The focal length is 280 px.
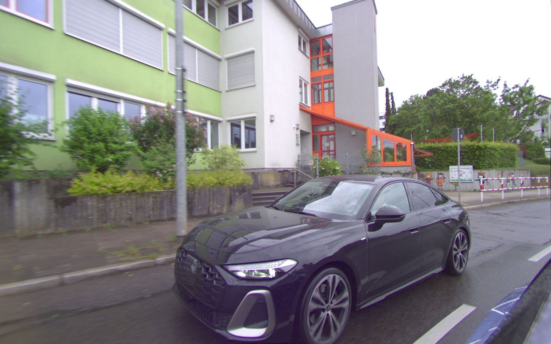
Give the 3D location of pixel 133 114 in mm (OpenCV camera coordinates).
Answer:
(-5379, -2021, 11038)

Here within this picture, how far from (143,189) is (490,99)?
135 feet

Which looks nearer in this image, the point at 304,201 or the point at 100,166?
the point at 304,201

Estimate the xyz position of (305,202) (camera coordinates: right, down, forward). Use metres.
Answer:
(0.52, 0.50, 4.41)

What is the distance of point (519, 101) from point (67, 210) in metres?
46.0

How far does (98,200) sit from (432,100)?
138ft

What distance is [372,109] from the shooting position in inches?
702

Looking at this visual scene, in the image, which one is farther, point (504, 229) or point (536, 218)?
point (536, 218)

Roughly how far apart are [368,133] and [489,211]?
7.25 m

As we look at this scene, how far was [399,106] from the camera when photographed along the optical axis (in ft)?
179

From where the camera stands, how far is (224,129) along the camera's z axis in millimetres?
15235

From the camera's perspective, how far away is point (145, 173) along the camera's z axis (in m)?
7.93

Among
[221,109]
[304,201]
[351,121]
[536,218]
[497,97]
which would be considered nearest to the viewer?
[304,201]

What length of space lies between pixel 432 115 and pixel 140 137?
41.4 meters

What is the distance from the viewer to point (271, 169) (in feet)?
47.8

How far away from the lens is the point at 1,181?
5.52m

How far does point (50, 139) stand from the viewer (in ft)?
27.3

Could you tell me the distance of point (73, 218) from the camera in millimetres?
6193

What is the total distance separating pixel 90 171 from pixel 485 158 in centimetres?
2238

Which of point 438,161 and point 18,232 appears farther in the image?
point 438,161

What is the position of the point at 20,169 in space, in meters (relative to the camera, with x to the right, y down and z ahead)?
(-5.92, 0.02, 6.71)

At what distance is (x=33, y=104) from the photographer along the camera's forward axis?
9230 mm

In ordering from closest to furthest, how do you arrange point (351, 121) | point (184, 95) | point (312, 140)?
point (184, 95) < point (351, 121) < point (312, 140)
